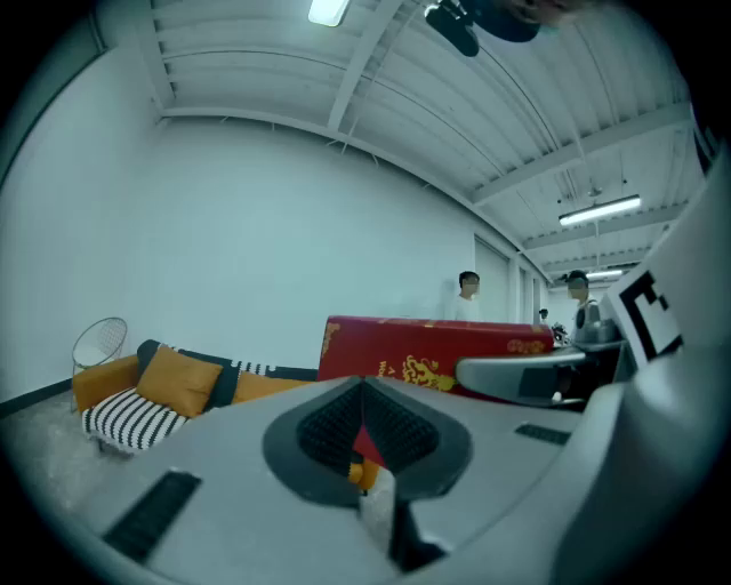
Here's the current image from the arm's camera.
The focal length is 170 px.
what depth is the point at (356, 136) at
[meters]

Approx. 1.356m.

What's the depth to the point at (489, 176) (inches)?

Approx. 65.1in.

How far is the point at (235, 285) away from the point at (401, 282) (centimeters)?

Approx. 136.5cm.

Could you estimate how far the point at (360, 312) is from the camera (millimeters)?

Approx. 1401mm.

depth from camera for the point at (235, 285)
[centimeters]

Approx. 105.1cm.

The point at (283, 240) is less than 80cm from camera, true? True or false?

False.

